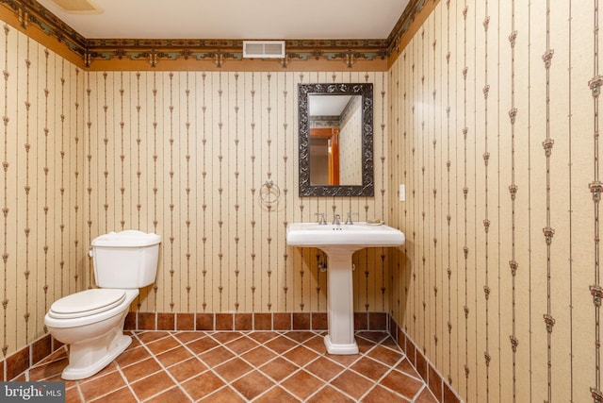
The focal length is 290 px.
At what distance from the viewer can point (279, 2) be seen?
6.14 ft

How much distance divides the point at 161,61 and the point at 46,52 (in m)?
0.73

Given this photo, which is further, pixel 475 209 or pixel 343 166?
pixel 343 166

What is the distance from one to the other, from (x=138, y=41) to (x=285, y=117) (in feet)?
4.36

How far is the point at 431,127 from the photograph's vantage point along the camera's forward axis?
1.66 m

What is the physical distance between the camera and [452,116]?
144cm

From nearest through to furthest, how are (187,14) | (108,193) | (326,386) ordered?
(326,386) → (187,14) → (108,193)

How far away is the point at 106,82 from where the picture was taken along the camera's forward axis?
2354 mm

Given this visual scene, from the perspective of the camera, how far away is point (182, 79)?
2355mm

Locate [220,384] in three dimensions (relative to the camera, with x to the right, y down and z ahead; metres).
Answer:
(-0.47, 1.07, 1.69)

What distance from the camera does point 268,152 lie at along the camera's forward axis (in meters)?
2.37

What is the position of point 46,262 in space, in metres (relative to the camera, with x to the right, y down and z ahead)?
(-1.77, 0.43, 2.00)

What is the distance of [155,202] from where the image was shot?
7.73ft

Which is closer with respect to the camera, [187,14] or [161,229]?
[187,14]

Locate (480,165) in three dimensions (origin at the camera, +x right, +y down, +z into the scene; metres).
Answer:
(0.76, -0.15, 1.23)

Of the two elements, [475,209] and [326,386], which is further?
[326,386]

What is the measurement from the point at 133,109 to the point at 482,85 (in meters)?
2.43

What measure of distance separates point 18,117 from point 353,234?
2214 mm

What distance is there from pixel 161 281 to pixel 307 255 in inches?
48.0

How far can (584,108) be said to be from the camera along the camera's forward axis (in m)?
0.80

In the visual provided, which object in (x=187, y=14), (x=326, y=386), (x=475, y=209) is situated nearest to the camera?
(x=475, y=209)

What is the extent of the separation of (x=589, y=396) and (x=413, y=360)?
3.90 ft

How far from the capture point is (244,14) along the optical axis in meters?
2.00
